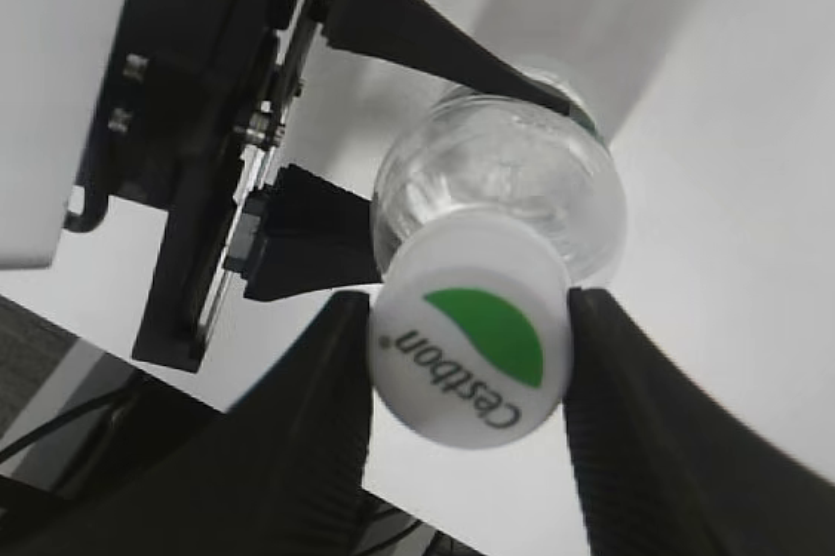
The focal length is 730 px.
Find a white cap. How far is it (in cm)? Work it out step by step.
Location: (469, 346)
Endpoints: (470, 211), (470, 447)
Size in the image = 447 - 211 = 236 px
Real size ≈ 3.6 cm
Depth = focal length · real size / size in the image = 730 · 3.6 / 236 = 11.1 cm
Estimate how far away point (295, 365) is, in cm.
9.2
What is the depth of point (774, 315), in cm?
27.6
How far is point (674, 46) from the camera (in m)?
0.25
